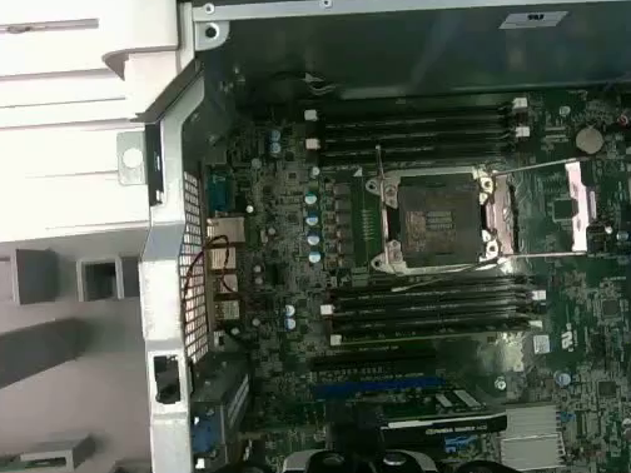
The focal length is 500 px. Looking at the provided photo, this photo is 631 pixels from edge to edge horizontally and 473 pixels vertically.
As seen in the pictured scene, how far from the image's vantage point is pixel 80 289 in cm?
32.9

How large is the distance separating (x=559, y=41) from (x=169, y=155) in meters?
0.23

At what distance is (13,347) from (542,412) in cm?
34.8

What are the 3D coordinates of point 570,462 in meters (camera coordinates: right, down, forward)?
(0.185, 0.164, 0.352)

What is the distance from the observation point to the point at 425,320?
0.35m

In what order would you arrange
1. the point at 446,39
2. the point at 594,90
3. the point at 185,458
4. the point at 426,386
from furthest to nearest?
the point at 594,90 → the point at 426,386 → the point at 446,39 → the point at 185,458

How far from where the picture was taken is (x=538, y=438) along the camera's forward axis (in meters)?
0.34

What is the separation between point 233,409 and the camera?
0.28 metres

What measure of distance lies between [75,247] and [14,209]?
0.06 meters

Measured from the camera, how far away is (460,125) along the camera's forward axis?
359mm

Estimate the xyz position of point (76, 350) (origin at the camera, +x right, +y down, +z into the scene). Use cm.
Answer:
(-17.6, 8.4, 36.6)

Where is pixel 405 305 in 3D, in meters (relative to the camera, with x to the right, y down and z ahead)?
(0.064, 0.050, 0.354)

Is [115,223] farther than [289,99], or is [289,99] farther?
[115,223]

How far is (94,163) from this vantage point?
377 mm

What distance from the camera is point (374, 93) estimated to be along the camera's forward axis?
14.13 inches

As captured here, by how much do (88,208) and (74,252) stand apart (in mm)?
34

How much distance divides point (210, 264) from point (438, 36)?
0.20 meters

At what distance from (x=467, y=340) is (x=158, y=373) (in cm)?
23.1

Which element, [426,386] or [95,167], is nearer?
[426,386]

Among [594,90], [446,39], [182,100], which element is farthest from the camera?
[594,90]

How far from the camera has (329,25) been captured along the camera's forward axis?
226 millimetres

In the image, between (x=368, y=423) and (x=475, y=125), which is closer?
(x=368, y=423)

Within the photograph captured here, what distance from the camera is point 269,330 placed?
35.5cm
